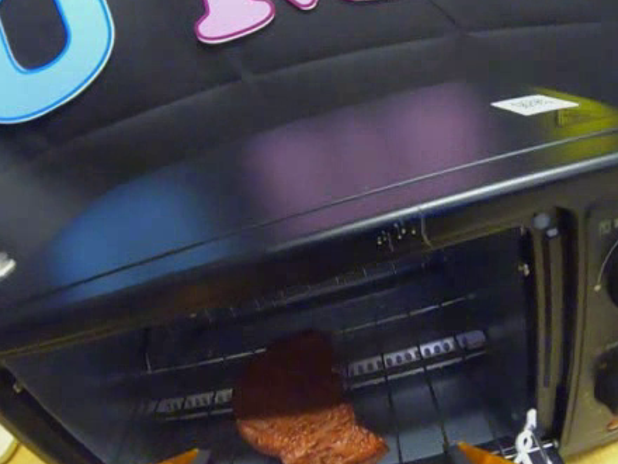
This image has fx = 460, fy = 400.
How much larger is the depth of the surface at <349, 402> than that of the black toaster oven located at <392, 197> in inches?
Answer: 2.2
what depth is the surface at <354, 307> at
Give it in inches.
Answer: 12.7
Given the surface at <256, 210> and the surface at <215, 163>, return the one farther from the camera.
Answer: surface at <215, 163>
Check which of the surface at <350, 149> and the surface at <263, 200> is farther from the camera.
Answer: surface at <350, 149>
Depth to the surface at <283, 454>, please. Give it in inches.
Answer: 6.8
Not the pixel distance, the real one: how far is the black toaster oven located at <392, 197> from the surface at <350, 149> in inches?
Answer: 3.1
